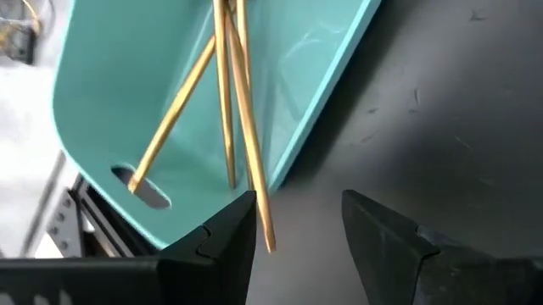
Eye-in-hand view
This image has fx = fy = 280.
Estimate depth: the spot at (59, 80). -> 16.0 centimetres
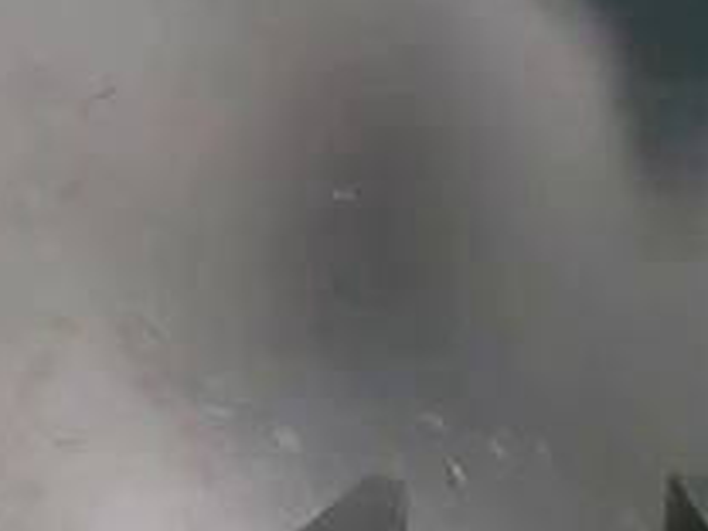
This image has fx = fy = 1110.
Estimate depth: the spot at (546, 372). -> 23.7 centimetres
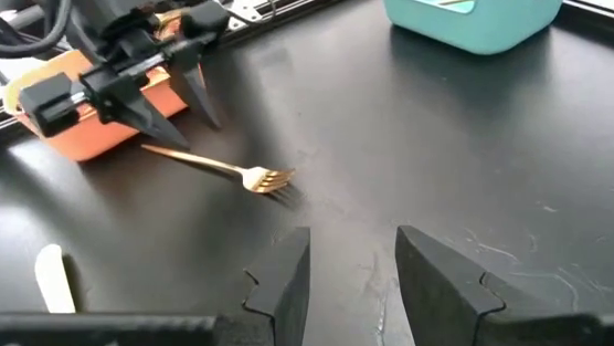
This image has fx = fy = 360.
Estimate depth: the spot at (150, 24). -> 30.9 centimetres
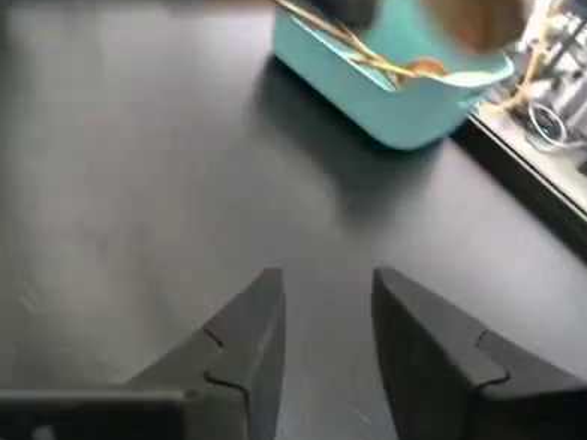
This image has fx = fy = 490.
Estimate depth: the spot at (84, 315). -> 23.3 centimetres
